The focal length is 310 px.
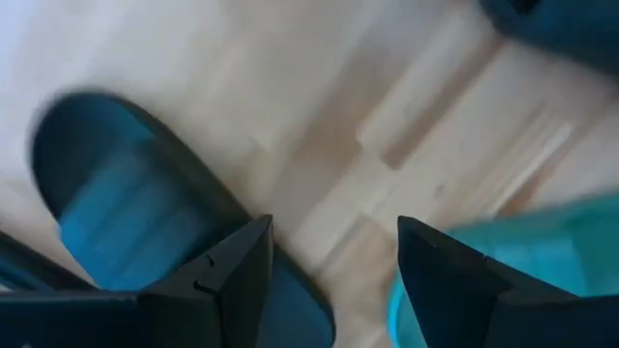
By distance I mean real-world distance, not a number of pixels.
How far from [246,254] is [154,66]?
19.0cm

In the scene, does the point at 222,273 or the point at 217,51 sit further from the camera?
the point at 217,51

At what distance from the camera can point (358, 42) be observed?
0.706 feet

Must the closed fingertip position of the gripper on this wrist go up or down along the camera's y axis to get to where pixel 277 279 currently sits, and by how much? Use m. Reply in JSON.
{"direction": "down", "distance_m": 0.056}

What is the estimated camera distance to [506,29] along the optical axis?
0.217 m

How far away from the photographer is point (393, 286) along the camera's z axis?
0.257m

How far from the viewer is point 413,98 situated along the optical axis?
22.6cm

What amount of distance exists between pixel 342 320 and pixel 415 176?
137 mm

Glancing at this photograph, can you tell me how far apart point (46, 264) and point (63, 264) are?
0.034 feet

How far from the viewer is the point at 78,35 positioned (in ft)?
0.667

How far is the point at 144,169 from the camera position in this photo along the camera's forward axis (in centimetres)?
18.1

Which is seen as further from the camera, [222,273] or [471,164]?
[471,164]

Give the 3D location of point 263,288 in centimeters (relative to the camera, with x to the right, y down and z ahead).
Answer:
(-1.4, 3.2, 9.1)

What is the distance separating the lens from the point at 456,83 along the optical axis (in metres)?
0.225

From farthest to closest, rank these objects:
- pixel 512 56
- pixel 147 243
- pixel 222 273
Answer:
pixel 512 56 → pixel 147 243 → pixel 222 273

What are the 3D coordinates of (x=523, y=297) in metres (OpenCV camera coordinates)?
(0.038, 0.022, 0.056)

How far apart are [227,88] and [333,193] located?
10.8cm

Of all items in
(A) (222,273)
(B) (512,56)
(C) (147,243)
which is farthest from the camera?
(B) (512,56)

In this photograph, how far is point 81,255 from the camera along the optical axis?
0.605ft

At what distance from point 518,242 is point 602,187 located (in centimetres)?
9.0

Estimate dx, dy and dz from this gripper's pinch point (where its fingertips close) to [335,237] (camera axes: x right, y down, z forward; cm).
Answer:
(0.8, 2.8, 13.9)

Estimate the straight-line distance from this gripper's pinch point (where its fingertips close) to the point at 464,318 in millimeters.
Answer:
49

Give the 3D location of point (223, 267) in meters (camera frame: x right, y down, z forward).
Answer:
(-0.019, 0.019, 0.066)

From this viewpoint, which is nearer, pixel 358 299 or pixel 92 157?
pixel 92 157

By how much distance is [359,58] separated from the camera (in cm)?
21.8

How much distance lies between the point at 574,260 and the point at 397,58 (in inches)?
7.97

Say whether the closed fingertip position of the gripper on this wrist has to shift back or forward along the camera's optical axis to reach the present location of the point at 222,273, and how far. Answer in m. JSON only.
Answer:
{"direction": "back", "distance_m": 0.046}
